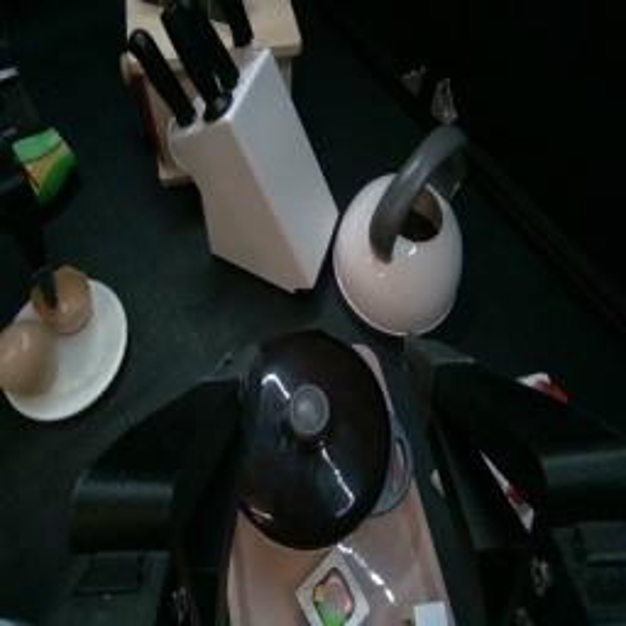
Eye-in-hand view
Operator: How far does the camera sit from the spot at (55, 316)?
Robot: The image puts the spot at (55, 316) at a depth of 36.7 cm.
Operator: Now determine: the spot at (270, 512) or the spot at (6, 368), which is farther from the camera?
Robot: Between the spot at (270, 512) and the spot at (6, 368), the more distant from the lens is the spot at (6, 368).
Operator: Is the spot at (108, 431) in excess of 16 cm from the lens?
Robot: yes
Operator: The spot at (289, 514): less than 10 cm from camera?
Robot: no
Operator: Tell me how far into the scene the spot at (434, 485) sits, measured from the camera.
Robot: The distance between the lens and the spot at (434, 485) is 36.3 cm.
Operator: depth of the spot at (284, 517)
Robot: In camera coordinates, the spot at (284, 517) has a depth of 23.9 cm.
